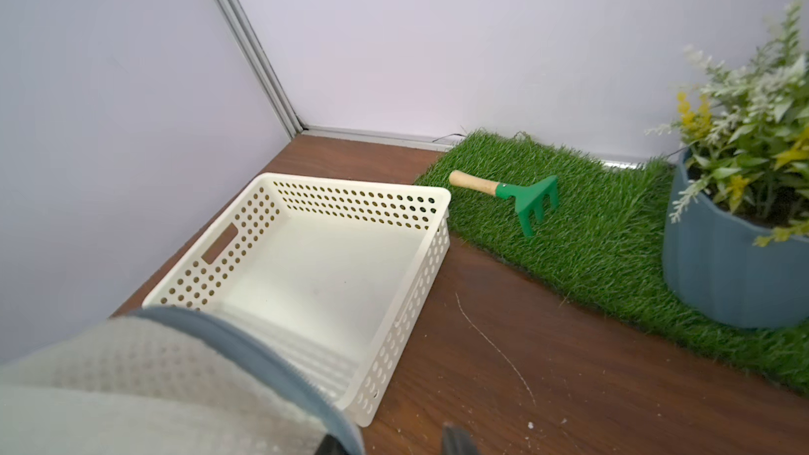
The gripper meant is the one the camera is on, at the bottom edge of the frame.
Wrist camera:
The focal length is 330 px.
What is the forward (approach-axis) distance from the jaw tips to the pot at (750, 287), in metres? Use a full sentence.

The axial distance from the jaws to the pot at (750, 287) is 0.150 metres.

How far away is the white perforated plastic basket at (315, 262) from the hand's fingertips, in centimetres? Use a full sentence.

Measured at the fingertips, my distance to the white perforated plastic basket at (315, 262) is 43.4 centimetres.

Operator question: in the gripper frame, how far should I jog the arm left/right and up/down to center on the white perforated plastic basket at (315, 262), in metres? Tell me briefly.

You'd move 0.107 metres to the left and 0.143 metres down.

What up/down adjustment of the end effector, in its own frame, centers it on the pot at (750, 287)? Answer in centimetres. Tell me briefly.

Move 3.7 centimetres down.

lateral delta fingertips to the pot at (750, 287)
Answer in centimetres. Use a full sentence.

The horizontal offset in the image from the tool tip to the pot at (750, 287) is 27.1 centimetres to the right.

